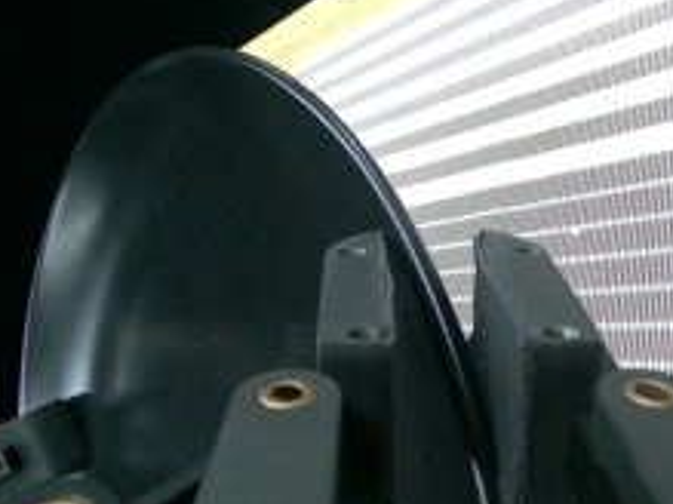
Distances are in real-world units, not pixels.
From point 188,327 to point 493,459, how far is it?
0.139 m

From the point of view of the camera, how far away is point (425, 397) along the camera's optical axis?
0.105 meters

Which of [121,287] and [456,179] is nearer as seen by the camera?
[121,287]

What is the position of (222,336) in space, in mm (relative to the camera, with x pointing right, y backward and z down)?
(-33, -197, 25)

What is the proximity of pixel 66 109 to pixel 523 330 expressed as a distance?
1.269 meters

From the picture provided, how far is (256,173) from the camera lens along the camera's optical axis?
17.7 cm

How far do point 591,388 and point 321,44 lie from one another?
0.443 metres

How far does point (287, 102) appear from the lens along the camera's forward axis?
148 mm

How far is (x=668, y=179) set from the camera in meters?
0.219

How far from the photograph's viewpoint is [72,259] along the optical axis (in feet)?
0.816

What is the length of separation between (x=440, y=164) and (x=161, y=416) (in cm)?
18.0

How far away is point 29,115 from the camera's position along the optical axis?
1.175 metres

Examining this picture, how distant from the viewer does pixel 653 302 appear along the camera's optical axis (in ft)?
0.683

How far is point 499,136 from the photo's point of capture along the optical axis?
11.59 inches

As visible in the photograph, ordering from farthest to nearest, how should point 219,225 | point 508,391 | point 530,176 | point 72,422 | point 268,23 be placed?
1. point 268,23
2. point 530,176
3. point 72,422
4. point 219,225
5. point 508,391

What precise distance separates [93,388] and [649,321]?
18.3cm

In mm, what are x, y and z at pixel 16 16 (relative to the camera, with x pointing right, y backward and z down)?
(-533, -1145, -394)

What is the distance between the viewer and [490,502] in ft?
0.269

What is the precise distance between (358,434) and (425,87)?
305 millimetres

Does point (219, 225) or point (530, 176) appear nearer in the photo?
point (219, 225)

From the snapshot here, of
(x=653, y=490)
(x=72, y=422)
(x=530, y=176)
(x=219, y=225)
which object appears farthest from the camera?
(x=530, y=176)

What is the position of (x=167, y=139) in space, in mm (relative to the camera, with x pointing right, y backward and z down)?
(-50, -204, -34)

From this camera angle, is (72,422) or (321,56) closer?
(72,422)
